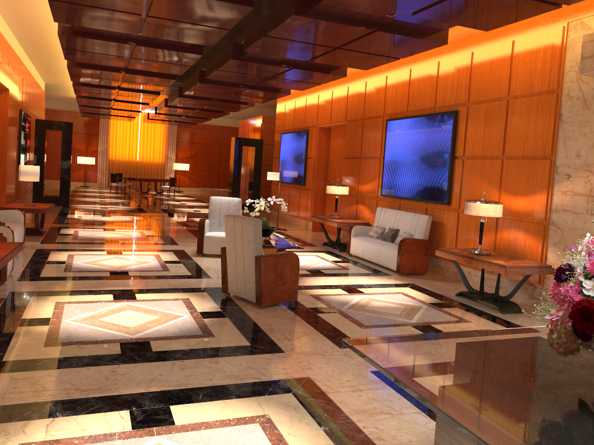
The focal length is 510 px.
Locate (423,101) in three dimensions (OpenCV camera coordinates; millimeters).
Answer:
(2137, -1700, 8707)

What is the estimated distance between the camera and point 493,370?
206cm

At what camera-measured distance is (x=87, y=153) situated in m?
26.1

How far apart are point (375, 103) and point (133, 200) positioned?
12.2 meters

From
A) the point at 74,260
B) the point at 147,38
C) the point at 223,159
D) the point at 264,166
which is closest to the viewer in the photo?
the point at 74,260

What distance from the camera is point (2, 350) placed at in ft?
12.7

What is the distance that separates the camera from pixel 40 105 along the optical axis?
17.6 meters

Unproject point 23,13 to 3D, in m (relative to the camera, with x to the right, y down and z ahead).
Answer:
(-5.29, -3.65, 9.94)

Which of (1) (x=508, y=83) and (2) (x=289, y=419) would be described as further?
(1) (x=508, y=83)

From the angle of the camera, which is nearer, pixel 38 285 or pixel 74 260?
pixel 38 285

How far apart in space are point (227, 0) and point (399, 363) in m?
4.72

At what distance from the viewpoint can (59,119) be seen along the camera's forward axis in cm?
2546

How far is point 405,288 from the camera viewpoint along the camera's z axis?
6.97 m

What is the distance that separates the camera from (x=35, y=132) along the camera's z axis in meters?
14.8

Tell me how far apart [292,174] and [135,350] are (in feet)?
34.0

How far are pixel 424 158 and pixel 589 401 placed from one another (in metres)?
6.93

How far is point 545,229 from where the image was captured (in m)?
6.29

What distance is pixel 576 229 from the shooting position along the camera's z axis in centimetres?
592

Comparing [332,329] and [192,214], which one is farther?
[192,214]

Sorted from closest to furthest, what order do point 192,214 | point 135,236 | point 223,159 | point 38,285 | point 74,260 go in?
point 38,285
point 74,260
point 135,236
point 192,214
point 223,159

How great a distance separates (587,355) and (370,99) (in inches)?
335

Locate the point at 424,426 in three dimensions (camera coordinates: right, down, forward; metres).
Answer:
(0.77, 1.36, 3.11)

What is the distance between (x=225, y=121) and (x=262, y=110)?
5.40 metres
